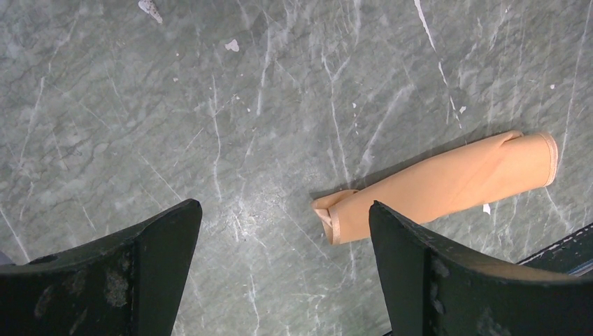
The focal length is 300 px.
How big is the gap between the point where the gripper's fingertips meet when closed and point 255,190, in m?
0.192

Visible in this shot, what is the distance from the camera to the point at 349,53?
304 mm

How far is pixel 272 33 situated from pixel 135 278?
259 mm

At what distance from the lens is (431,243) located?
0.294 ft

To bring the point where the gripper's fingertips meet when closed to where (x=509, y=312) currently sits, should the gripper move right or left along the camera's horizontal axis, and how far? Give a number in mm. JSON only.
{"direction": "right", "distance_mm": 44}

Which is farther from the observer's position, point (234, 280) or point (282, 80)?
point (234, 280)

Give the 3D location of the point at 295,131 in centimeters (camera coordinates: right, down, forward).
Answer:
(0.0, -4.1, 32.3)

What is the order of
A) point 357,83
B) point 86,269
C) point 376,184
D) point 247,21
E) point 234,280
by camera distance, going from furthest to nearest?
point 234,280, point 376,184, point 357,83, point 247,21, point 86,269

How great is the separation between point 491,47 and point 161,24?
338mm

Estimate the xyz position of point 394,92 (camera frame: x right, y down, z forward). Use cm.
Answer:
(10.6, -8.3, 32.4)

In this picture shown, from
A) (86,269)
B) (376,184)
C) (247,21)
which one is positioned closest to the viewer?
(86,269)

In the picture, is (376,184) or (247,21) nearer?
(247,21)

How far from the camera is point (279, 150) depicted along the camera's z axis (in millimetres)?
327

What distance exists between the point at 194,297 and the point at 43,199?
197 millimetres

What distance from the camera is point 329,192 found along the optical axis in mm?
352

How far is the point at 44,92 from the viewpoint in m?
0.277

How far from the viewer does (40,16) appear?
258 millimetres

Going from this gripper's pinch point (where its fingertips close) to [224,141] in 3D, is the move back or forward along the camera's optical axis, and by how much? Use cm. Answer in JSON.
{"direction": "forward", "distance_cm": 16.6}

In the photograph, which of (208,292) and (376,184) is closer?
(376,184)

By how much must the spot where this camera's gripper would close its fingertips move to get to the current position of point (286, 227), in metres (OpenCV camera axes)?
(-0.005, 0.051, 0.209)

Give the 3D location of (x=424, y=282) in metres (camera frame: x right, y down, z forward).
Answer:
(0.037, 0.032, 0.085)

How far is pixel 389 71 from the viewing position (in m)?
0.316

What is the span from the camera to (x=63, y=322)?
6.3cm

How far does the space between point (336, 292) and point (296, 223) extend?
0.395 ft

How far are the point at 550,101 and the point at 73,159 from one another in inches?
20.98

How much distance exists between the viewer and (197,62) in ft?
0.943

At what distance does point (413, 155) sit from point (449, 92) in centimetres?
7.9
